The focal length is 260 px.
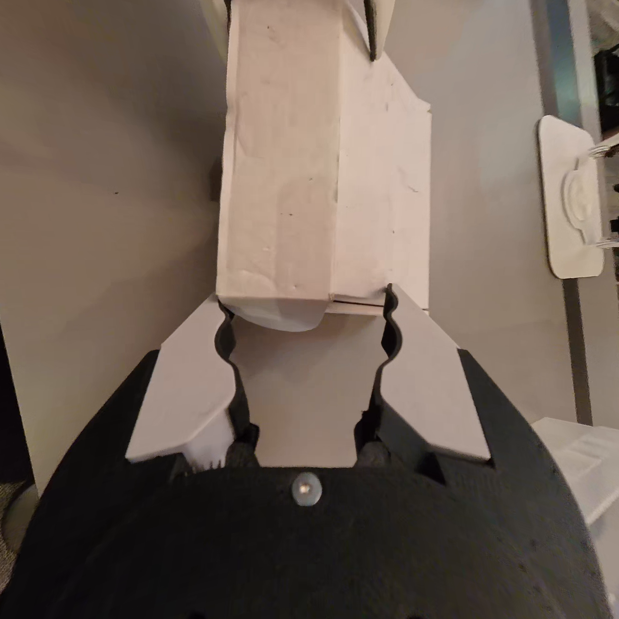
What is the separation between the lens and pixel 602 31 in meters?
2.240

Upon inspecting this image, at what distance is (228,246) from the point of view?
11.2 centimetres

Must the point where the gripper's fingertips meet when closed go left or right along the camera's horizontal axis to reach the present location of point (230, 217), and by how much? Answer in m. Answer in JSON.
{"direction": "left", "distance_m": 0.035}

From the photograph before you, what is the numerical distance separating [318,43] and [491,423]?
0.540ft

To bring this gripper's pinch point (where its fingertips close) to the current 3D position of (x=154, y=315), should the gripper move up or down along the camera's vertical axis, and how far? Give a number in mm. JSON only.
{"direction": "down", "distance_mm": 19}

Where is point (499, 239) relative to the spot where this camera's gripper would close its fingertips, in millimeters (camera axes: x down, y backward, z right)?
(-69, -159, 228)

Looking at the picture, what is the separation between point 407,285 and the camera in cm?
17.3

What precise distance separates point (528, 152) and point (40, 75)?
0.486 metres

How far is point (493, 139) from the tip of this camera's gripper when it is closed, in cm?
33.2

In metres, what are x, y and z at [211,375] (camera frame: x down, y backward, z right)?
(0.020, -0.078, -0.030)

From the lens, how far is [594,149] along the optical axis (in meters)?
0.378

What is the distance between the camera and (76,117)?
0.484ft

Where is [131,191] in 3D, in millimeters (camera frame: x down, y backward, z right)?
(-72, -158, -108)

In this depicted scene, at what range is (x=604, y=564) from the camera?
306 millimetres

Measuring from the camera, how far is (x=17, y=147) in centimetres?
13.7

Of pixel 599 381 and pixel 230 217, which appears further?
pixel 599 381

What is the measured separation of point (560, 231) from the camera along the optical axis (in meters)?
0.365

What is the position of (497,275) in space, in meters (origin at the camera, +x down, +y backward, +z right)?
(-0.040, -0.308, 0.223)

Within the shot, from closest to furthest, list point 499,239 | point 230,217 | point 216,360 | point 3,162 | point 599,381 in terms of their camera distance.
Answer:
point 216,360 < point 230,217 < point 3,162 < point 499,239 < point 599,381

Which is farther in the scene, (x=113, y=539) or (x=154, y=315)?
(x=154, y=315)

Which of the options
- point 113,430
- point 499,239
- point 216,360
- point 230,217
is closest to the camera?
point 113,430

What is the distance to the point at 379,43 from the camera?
5.17 inches

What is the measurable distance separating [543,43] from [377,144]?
0.466 m

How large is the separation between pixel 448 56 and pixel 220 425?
0.411 meters

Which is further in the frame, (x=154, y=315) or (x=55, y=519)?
(x=154, y=315)

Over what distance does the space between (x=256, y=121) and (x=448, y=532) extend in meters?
0.148

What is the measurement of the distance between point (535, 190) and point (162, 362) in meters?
0.474
